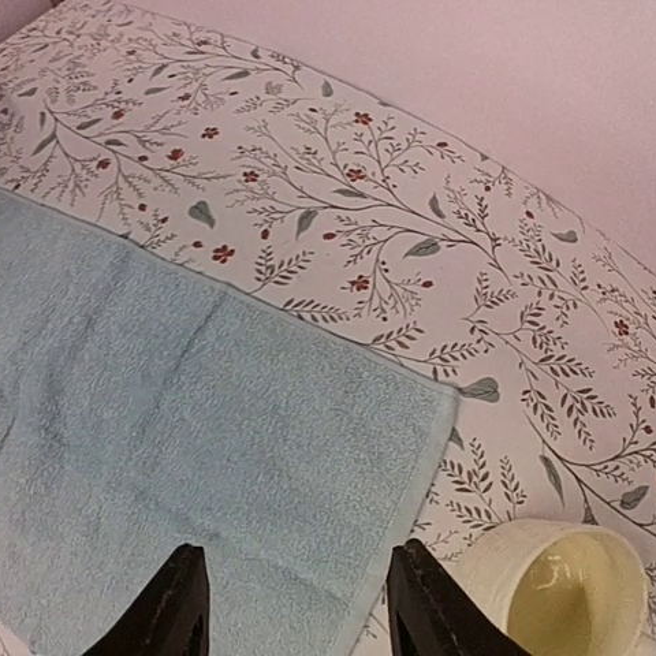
> Suppose a toy car drives from the towel at (78,406) straight to the photo's right side. Does it have to cross the middle of the photo?
yes
> To get rid of the part of the towel at (78,406) with a single half-width crop, which side should I cut away, right or left?
left
